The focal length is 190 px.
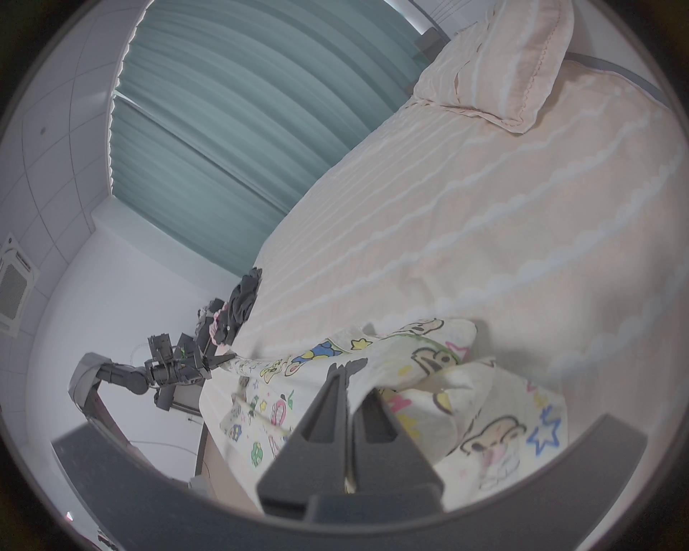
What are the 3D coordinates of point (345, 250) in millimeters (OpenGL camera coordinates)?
(4, 48, -355)

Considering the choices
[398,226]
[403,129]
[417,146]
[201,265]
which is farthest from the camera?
[201,265]

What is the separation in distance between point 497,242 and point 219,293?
303.8 cm

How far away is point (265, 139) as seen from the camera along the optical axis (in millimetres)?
1185

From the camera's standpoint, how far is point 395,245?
9.90 inches

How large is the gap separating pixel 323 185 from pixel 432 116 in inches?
25.72

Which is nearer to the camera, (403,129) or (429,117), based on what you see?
(429,117)

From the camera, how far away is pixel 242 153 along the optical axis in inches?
49.81

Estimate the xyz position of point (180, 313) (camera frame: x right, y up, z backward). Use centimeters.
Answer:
(-236.4, -54.3, -212.8)

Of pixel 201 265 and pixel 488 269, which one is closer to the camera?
pixel 488 269

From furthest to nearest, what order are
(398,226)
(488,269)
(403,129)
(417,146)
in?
(403,129) → (417,146) → (398,226) → (488,269)

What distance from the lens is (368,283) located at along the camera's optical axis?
0.252 metres

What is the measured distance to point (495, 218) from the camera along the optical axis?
152 mm

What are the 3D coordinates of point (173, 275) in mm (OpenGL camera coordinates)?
(-2367, 7, -2013)

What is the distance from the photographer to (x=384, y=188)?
37.0 centimetres

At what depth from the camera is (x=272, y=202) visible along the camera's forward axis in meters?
1.640

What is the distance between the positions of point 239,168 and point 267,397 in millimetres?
1770

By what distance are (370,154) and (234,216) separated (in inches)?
67.43

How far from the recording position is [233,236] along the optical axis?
197.2cm

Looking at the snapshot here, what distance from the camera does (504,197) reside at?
151mm

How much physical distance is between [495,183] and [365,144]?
0.806m

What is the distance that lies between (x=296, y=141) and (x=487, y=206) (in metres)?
1.488

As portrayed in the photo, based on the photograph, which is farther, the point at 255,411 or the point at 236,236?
the point at 236,236
